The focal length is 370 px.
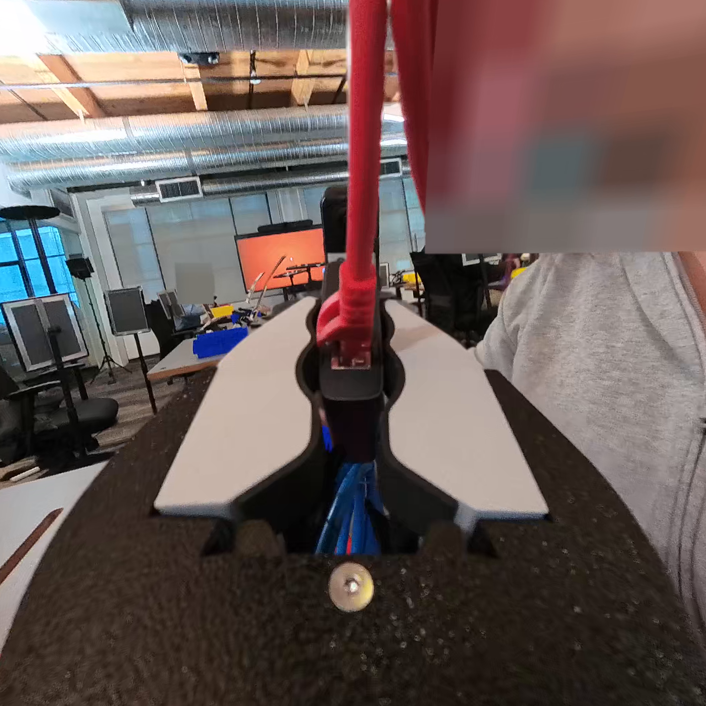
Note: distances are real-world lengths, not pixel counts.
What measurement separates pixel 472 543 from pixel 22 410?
237.3cm

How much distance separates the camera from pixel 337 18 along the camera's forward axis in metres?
2.296

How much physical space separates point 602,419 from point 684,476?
0.207 ft

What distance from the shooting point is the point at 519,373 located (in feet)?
1.148

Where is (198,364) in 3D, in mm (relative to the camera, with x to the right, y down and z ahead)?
(-744, 48, 1756)

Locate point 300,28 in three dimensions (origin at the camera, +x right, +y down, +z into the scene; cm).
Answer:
(-35.1, -213.6, 228.4)

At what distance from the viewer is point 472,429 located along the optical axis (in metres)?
0.079

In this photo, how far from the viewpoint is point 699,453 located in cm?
20.8

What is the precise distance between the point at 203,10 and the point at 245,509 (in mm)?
2968

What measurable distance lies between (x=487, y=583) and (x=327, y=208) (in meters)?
0.266

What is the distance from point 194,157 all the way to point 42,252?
2508mm

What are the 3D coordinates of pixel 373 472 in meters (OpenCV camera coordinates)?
(0.007, 0.042, 0.134)

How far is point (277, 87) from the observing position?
4.450 meters

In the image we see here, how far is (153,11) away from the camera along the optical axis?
6.469 feet

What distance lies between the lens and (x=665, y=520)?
0.718ft

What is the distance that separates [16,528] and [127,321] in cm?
229.7

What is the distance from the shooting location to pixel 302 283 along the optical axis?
459.1 cm

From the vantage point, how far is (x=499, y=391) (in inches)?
3.50
